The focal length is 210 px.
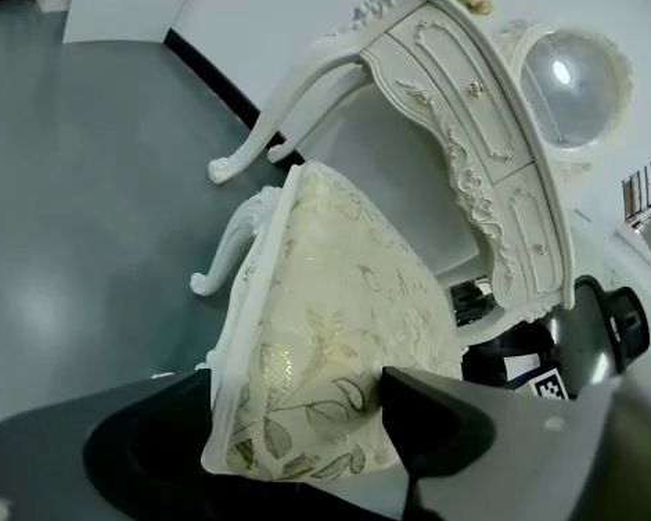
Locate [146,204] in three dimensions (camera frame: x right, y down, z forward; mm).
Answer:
(-446, -151, 409)

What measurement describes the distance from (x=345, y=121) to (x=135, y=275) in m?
0.903

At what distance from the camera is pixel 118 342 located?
263 millimetres

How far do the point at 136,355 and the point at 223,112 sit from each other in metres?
1.008

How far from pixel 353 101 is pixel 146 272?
0.916m

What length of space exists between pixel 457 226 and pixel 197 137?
1.134 metres

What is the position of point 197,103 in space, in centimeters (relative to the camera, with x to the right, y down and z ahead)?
(-52.3, -69.3, 68.3)

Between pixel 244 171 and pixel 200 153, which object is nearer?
pixel 200 153

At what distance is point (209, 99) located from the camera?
75.3 cm

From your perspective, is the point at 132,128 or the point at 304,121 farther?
the point at 304,121

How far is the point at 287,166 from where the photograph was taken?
943 mm

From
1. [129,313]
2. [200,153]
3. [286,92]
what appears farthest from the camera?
[200,153]

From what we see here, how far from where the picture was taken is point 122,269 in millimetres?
319

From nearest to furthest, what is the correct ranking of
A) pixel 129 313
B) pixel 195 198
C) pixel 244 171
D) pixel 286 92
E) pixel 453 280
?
pixel 129 313
pixel 286 92
pixel 195 198
pixel 244 171
pixel 453 280

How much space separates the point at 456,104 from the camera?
0.350 metres

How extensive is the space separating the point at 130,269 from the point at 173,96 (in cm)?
77.3

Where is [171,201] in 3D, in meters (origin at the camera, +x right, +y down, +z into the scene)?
(-0.412, -0.168, 0.468)

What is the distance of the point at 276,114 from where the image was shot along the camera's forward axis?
46.6 centimetres

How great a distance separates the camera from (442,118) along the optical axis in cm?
37.6

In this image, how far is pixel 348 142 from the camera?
83.7 cm

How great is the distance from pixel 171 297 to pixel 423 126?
664 millimetres

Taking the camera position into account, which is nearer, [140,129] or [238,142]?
[140,129]

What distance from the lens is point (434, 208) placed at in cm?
88.7
